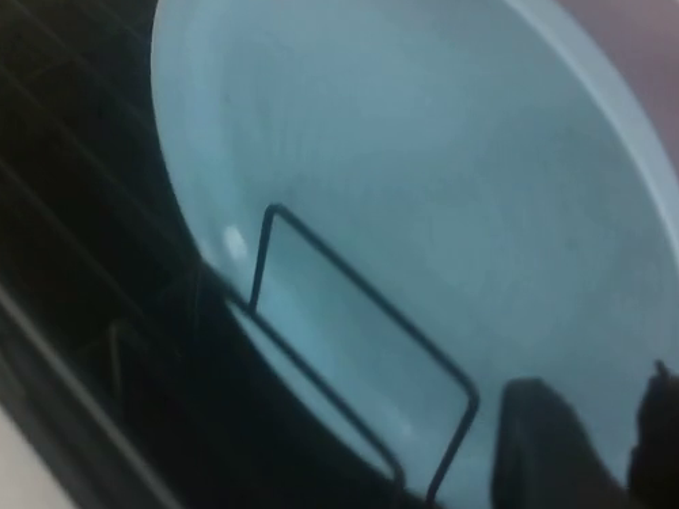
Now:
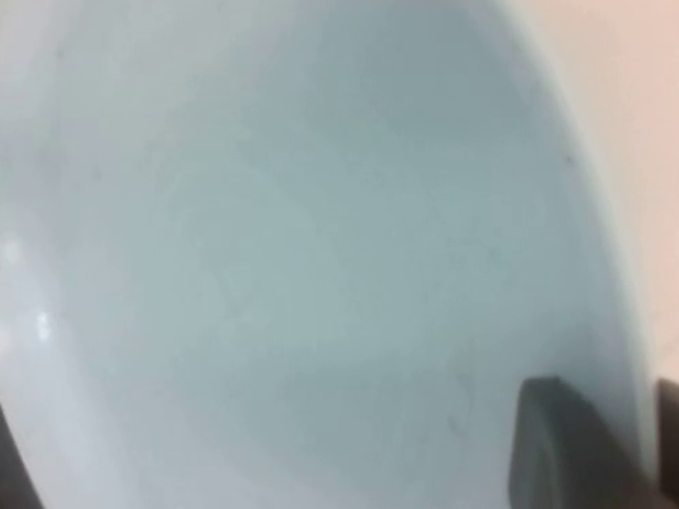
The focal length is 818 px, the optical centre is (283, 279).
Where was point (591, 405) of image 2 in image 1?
on the gripper
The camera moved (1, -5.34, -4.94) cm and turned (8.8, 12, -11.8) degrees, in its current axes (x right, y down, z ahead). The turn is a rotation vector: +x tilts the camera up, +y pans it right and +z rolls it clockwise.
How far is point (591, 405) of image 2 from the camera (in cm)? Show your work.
In image 1: it moves with the camera, so can't triangulate
Depth by eye ≈ 10.2 cm
